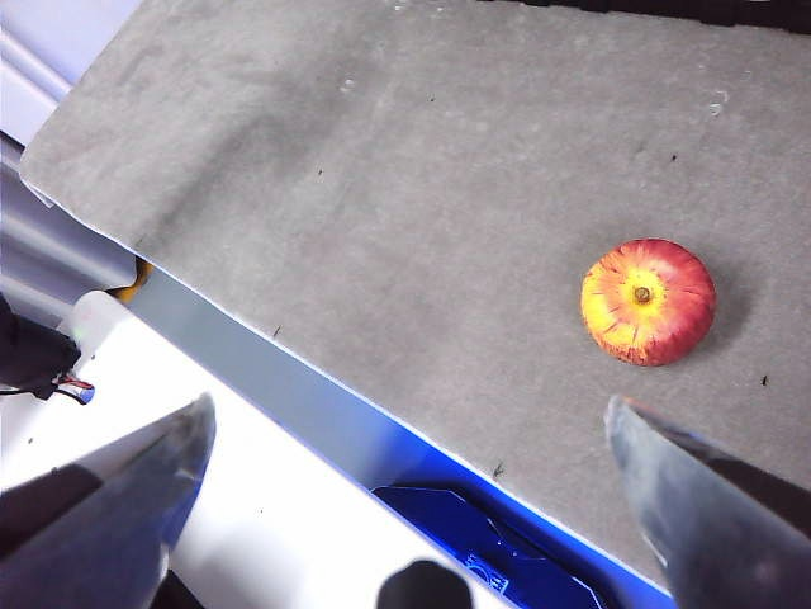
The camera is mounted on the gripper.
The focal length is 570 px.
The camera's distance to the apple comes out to 311 millimeters.
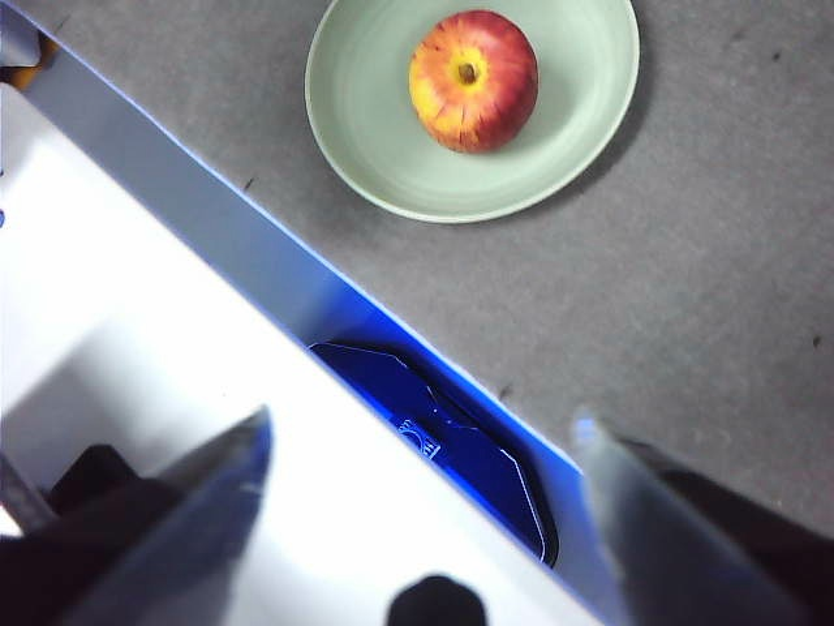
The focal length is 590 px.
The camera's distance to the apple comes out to 310 millimeters.
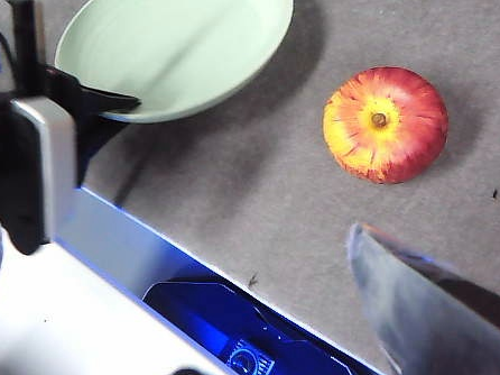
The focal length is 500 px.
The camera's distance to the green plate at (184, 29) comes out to 445 millimeters.
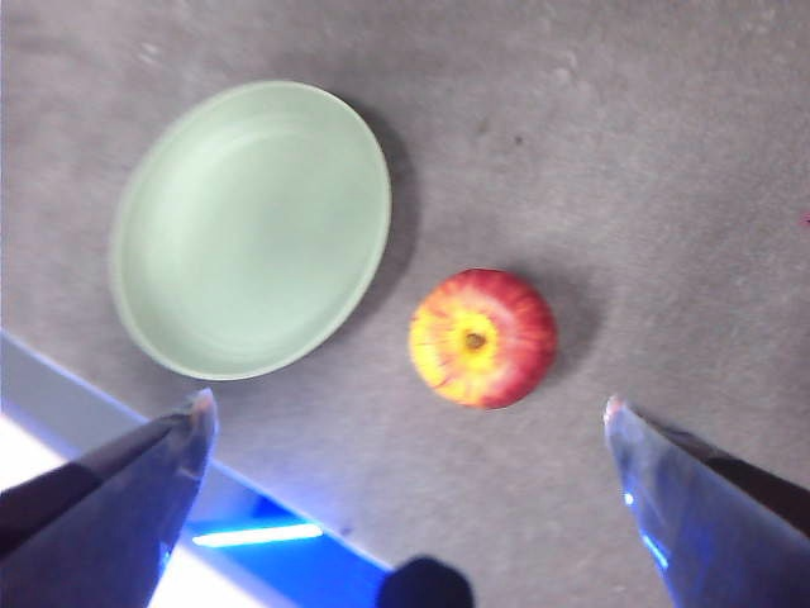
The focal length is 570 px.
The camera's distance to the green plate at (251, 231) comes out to 392 millimeters.
